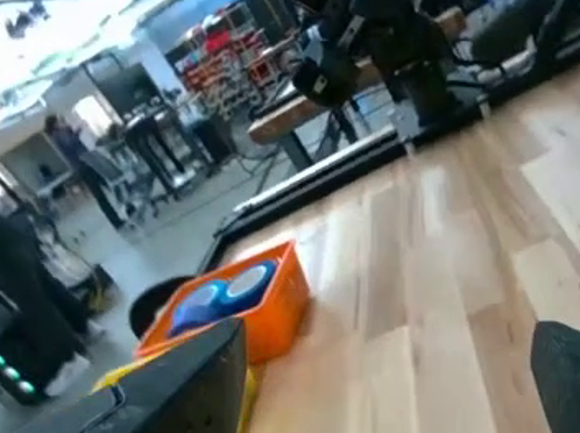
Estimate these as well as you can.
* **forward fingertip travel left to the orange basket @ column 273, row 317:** 29.6 cm
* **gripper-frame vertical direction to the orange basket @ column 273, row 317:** down
